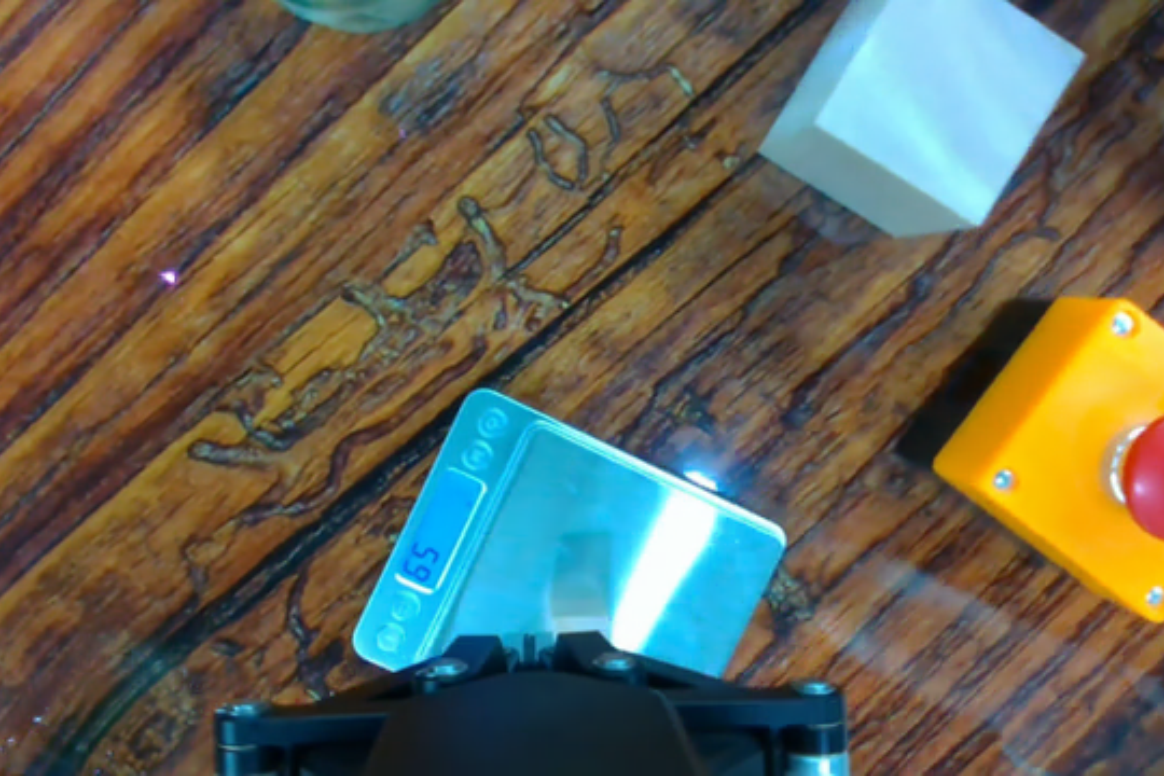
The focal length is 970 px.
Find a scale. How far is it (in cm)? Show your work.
Location: (563, 539)
Endpoints: (410, 516), (727, 662)
Span in pixels = sqrt((727 - 410)**2 + (662 - 516)**2) = 349 px
Actual span ~ 12.4 cm
Depth = focal length * actual span / span in pixels = 970 * 12.4 / 349 = 34.5 cm
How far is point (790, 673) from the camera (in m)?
0.359
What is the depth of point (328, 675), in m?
0.348
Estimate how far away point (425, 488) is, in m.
0.331
